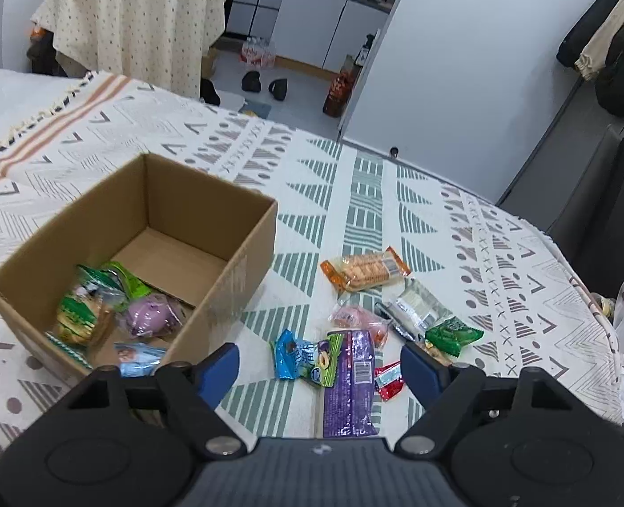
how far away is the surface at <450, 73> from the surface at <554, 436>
about 59.7 inches

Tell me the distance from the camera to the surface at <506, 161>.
about 55.2 inches

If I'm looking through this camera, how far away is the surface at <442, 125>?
about 53.9 inches

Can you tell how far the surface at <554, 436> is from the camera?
about 1.9 inches

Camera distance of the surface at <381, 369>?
about 11.4 inches

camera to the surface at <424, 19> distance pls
about 41.7 inches

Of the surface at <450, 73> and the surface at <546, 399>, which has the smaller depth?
the surface at <546, 399>

